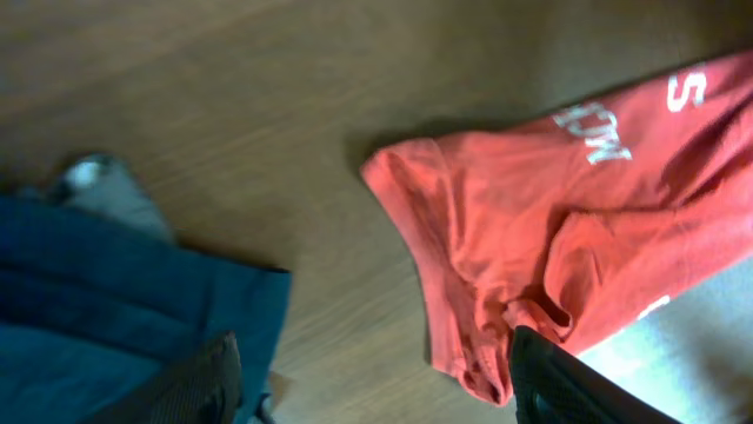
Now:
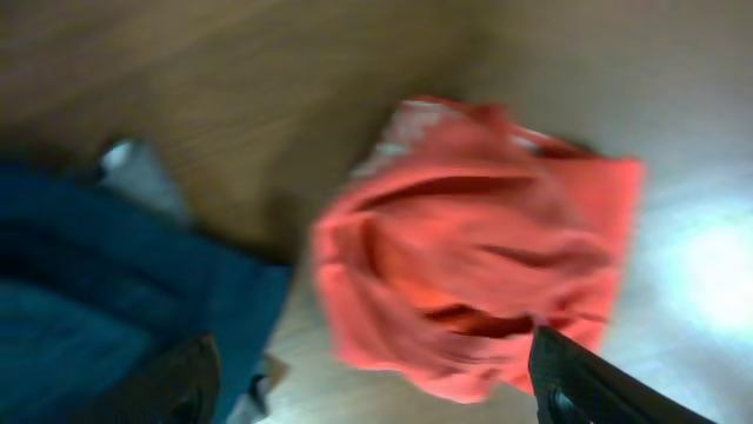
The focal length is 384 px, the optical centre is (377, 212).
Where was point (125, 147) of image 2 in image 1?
[92, 164]
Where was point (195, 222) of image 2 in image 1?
[179, 239]
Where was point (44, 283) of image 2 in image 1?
[20, 321]
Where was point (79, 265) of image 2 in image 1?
[61, 296]
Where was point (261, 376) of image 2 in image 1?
[266, 394]
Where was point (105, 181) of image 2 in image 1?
[72, 202]
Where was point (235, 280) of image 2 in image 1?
[237, 295]
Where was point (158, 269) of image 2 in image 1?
[151, 291]
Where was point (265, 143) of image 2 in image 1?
[253, 150]
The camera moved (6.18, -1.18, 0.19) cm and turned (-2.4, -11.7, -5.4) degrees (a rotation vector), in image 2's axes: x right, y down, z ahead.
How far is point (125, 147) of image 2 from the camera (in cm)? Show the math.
Match in image 1: (92, 164)
Lens distortion: small
Without the rotation = (92, 164) rotated by (2.4, 11.7, 5.4) degrees = (203, 134)
Disparity in x = 203 - 125 = 78 px
Pixels from centre = 203 - 377 = -174 px
Depth = (focal length * move right - pixels from centre * move ahead) / disparity = (384 * 6.18 - (-174) * 0.19) / 78 = (2373.12 - (-33.06)) / 78 = 2406.18 / 78 = 30.8 cm
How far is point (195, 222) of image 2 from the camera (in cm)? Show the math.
Match in image 1: (179, 239)
Lens distortion: small
Without the rotation = (179, 239) rotated by (2.4, 11.7, 5.4) degrees = (269, 208)
Disparity in x = 269 - 195 = 74 px
Pixels from centre = 269 - 377 = -108 px
Depth = (focal length * move right - pixels from centre * move ahead) / disparity = (384 * 6.18 - (-108) * 0.19) / 74 = (2373.12 - (-20.52)) / 74 = 2393.64 / 74 = 32.3 cm
